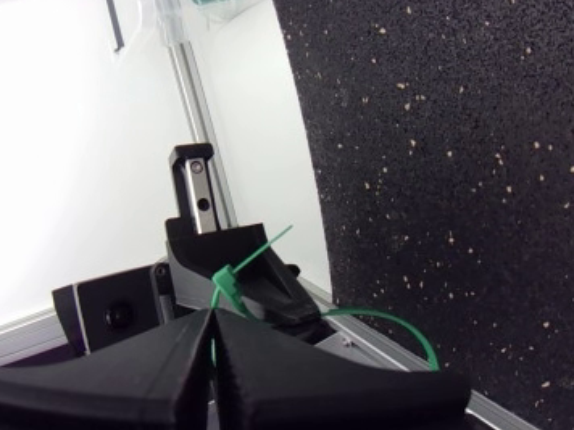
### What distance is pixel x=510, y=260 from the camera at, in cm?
About 25.3 cm.

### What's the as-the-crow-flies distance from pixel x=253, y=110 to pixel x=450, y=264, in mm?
About 384 mm.

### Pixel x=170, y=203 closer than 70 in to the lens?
Yes.

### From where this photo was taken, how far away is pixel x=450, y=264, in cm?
About 31.3 cm.

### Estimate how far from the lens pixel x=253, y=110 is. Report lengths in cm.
About 56.4 cm.

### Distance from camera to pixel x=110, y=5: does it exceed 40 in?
No.

